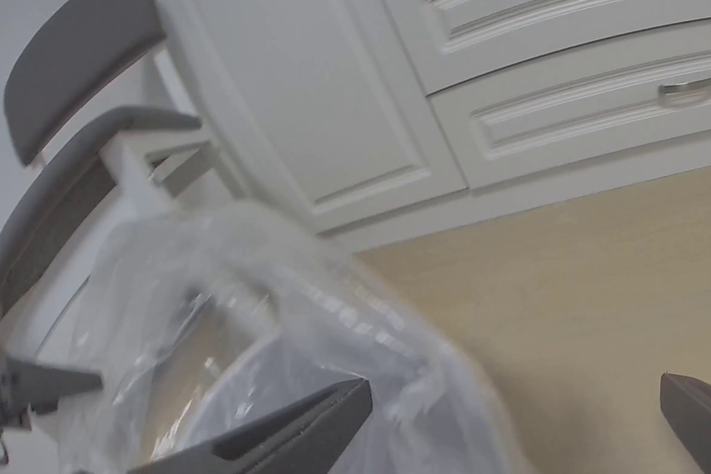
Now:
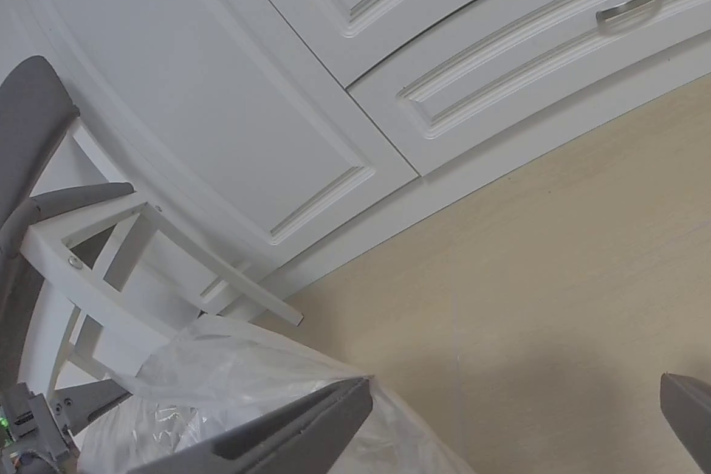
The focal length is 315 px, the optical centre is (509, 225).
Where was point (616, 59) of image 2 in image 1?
[667, 129]
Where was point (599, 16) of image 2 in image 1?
[661, 89]
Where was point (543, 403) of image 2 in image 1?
[537, 411]
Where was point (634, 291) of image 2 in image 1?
[637, 335]
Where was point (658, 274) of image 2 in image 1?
[661, 325]
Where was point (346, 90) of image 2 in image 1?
[426, 97]
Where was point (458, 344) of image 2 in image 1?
[470, 345]
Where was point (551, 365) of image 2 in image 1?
[551, 381]
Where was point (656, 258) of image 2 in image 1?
[662, 311]
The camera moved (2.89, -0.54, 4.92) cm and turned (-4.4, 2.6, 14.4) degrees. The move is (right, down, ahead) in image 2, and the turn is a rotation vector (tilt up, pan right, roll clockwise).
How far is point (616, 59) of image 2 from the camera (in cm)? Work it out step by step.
Same point in image 1: (667, 129)
Lens distortion: too large to triangulate
Depth ≈ 41.4 cm
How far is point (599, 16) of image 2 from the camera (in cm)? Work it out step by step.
Same point in image 1: (661, 89)
Lens distortion: too large to triangulate
Depth ≈ 36.5 cm
